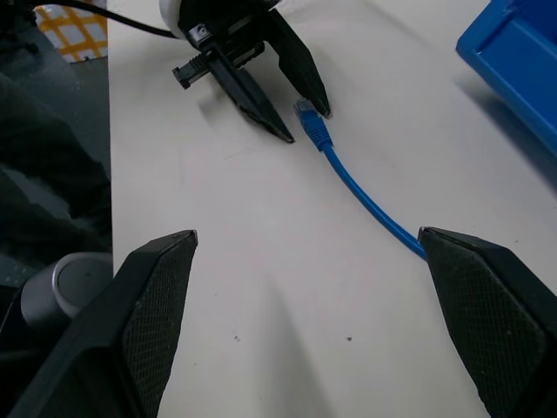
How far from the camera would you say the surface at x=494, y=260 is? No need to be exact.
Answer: Roughly 0.07 m.
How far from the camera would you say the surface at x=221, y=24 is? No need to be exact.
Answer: Roughly 0.20 m.
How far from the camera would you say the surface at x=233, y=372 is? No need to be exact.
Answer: Roughly 0.15 m.
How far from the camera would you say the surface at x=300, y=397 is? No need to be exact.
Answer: Roughly 0.14 m.
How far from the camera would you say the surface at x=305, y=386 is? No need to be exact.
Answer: Roughly 0.15 m.
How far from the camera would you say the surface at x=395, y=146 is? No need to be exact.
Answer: Roughly 0.20 m.
